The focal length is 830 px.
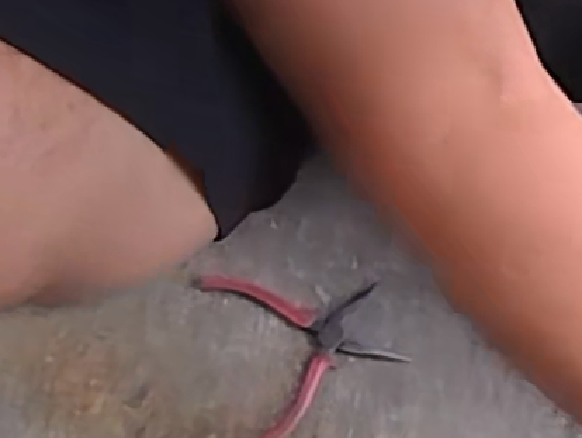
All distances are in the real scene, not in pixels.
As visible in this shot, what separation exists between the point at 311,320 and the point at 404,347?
6.9 centimetres

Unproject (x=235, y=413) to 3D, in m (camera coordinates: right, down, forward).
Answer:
(-0.038, 0.134, 0.563)

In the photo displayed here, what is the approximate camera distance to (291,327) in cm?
59.7

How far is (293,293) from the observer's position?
614 millimetres

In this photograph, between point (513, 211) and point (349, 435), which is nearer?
point (513, 211)

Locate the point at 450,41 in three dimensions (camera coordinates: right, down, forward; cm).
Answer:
(5.0, -5.6, 27.3)

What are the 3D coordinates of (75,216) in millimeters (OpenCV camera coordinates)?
(-61, -1, 229)

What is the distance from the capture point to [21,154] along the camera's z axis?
0.214 meters

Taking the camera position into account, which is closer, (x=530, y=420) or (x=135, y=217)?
(x=135, y=217)

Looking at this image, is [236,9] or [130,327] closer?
[236,9]

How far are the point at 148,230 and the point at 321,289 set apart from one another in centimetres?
37.3

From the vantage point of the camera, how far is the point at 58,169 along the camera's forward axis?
0.223 meters

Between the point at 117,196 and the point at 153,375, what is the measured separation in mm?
354

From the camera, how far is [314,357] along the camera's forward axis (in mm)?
583

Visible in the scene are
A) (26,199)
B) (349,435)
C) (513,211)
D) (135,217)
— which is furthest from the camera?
(349,435)

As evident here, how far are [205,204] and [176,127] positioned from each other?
0.032 metres

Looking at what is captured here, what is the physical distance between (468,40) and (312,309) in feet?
1.156

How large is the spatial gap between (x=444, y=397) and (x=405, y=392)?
2.9 cm

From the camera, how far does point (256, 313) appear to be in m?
0.601

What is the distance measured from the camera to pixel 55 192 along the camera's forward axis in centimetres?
22.3

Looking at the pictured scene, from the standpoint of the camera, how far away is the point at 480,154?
0.909 ft

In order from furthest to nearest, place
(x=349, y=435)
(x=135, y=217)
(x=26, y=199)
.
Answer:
1. (x=349, y=435)
2. (x=135, y=217)
3. (x=26, y=199)

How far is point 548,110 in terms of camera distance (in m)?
0.298
